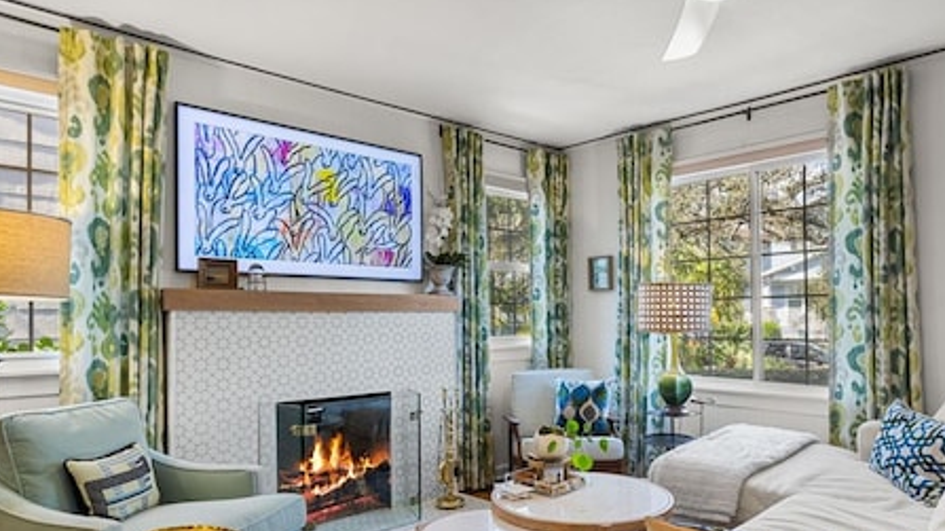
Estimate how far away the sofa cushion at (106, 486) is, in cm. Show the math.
Edges: (78, 494), (154, 474)
Physical size ≈ 29.4 cm
Apparent size = √((154 - 78)² + (494 - 474)²) = 79 px
Focal length ≈ 650 px
Distance = focal length · physical size / apparent size = 650 · 29.4 / 79 = 241.9 cm
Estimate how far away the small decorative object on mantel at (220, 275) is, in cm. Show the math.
Edges: (196, 273), (238, 273)
Physical size ≈ 21.6 cm
Apparent size = 238 - 196 = 42 px
Distance = focal length · physical size / apparent size = 650 · 21.6 / 42 = 334.3 cm
